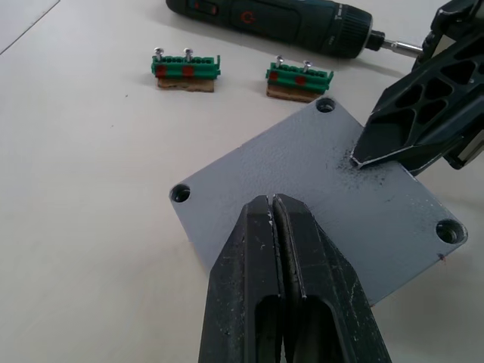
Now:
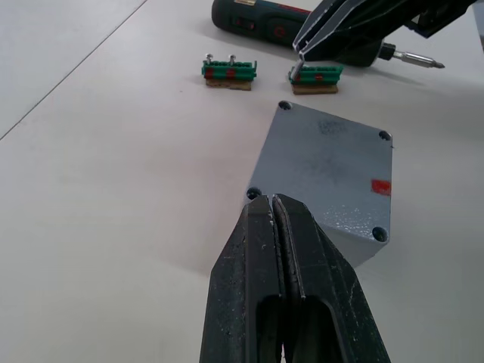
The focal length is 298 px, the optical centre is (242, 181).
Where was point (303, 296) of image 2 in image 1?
on the gripper
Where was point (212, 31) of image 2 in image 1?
[166, 16]
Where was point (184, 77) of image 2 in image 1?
[130, 77]
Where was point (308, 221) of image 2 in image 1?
on the gripper
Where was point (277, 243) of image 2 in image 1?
on the gripper
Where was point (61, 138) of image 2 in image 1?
out of view
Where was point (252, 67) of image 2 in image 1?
[214, 63]
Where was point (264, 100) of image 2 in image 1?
[230, 104]
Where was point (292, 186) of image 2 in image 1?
hidden
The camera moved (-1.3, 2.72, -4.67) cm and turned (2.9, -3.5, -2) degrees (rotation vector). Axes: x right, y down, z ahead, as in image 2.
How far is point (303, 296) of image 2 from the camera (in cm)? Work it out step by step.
Same point in image 1: it moves with the camera, so can't triangulate
Depth ~ 5.7 cm
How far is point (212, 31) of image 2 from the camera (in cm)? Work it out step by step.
Same point in image 1: (166, 16)
Lens distortion: small
Without the rotation = (166, 16) rotated by (-2.9, 3.5, 2) degrees = (192, 35)
Parallax in x = 192 - 212 = -20 px
Pixels from centre = 192 - 242 = -50 px
Depth = (focal length * move right - pixels from centre * move ahead) / parallax = (298 * (-1.3) - (-50) * (-4.67)) / (-20) = (-387.4 - 233.5) / (-20) = -620.9 / (-20) = 31.0 cm
